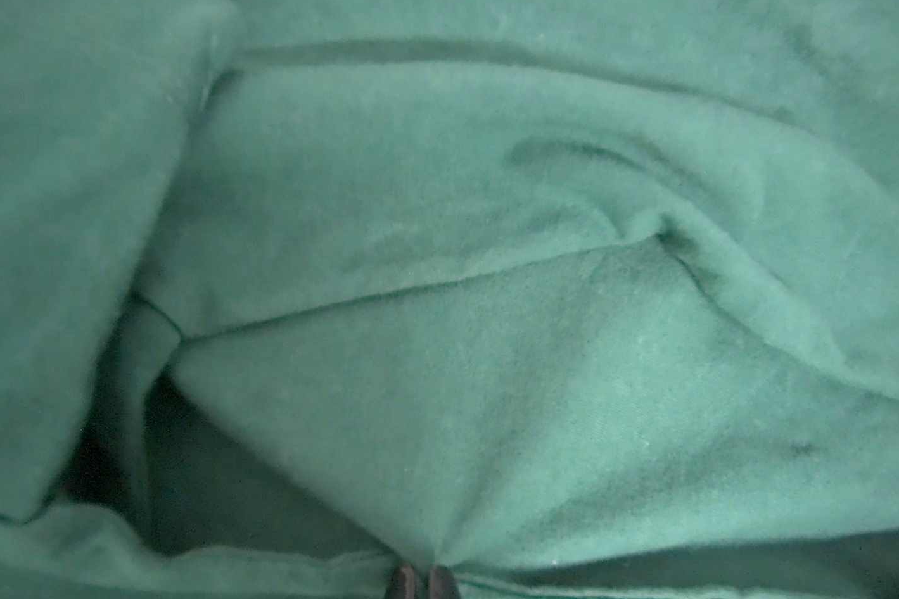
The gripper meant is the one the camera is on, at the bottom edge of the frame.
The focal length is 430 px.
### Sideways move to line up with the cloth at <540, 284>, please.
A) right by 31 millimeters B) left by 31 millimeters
A) right by 31 millimeters

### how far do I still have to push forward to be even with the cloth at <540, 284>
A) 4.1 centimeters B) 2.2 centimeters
A) 4.1 centimeters

